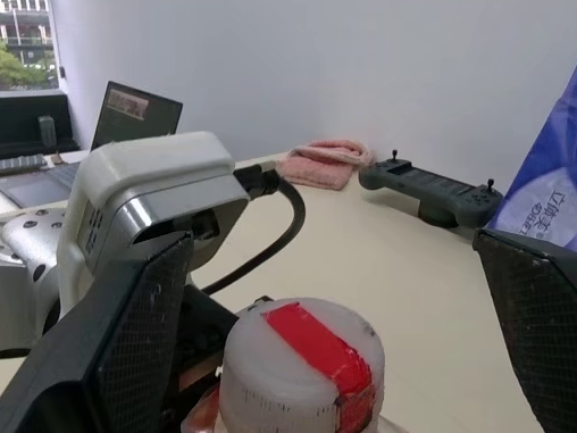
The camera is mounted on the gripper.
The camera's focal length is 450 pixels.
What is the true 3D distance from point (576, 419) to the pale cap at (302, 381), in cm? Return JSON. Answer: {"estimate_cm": 4.6}
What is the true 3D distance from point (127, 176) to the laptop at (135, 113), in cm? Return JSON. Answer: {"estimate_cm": 99.5}
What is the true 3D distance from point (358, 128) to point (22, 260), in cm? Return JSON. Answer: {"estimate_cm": 76.7}
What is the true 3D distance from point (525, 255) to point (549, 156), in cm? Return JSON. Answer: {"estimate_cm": 50.9}
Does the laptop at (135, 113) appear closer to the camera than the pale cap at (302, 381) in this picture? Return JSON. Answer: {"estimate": false}
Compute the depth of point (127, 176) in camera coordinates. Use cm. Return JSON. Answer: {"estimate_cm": 12.1}
